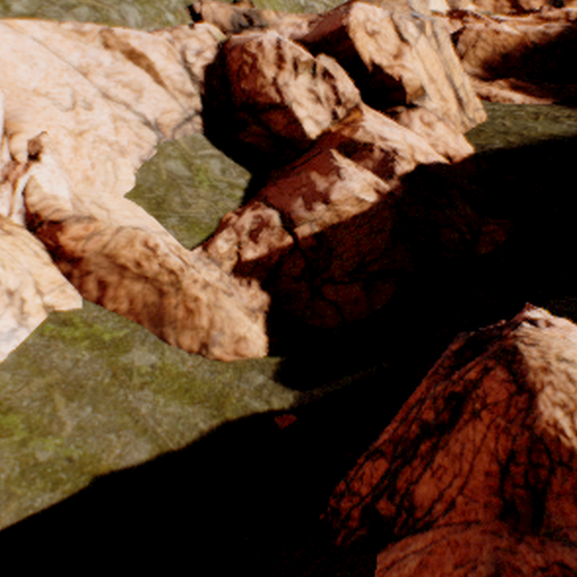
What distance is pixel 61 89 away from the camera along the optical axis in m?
21.8

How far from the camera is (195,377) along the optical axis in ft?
55.0

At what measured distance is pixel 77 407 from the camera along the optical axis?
15.4 metres

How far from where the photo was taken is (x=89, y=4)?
86.0ft

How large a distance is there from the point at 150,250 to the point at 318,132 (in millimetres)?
10044

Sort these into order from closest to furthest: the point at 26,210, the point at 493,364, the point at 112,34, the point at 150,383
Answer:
the point at 493,364
the point at 150,383
the point at 26,210
the point at 112,34

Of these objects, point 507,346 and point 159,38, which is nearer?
point 507,346

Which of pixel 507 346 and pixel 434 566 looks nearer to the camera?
pixel 434 566

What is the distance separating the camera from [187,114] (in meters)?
25.4

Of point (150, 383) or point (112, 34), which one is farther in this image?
point (112, 34)

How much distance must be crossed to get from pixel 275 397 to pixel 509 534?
8954 mm

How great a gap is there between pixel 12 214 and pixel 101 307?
3.85 m

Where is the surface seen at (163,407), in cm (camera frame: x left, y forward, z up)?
(300, 1592, -276)

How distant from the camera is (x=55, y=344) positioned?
1651cm

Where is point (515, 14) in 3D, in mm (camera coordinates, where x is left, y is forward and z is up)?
(-19079, 49431, 23056)

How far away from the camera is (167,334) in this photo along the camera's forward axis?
17510 mm

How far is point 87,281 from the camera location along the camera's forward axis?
17878mm

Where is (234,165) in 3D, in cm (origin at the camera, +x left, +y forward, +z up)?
(218, 2523, 510)

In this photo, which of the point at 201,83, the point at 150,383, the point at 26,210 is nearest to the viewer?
the point at 150,383

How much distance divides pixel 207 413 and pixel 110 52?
51.7 feet

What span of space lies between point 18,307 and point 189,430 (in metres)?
5.40

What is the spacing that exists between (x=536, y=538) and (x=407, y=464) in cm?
290

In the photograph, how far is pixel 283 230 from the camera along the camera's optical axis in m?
20.8
